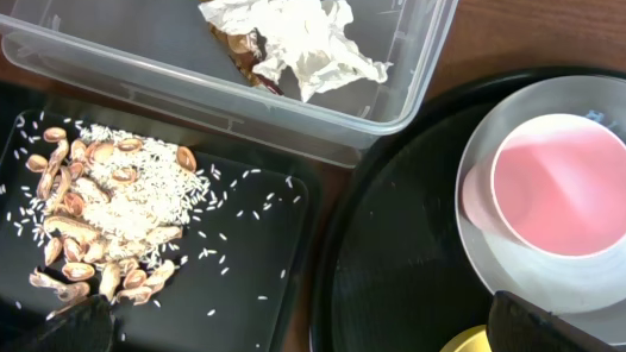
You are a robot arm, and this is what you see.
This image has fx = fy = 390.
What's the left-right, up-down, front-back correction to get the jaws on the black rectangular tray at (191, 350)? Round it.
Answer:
3 inches to the left, 6 inches down and 5 inches forward in the gripper frame.
